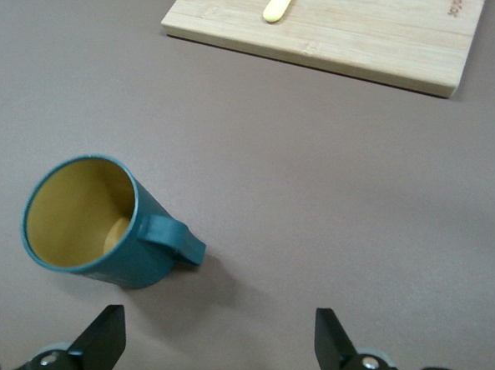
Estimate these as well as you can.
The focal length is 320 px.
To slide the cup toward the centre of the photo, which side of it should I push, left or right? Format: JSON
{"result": "left"}
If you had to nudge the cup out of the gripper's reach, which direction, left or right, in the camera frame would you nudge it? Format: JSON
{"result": "left"}
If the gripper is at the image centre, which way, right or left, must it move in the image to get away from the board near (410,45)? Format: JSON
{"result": "left"}
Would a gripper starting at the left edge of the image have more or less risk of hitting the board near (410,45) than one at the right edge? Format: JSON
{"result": "less"}
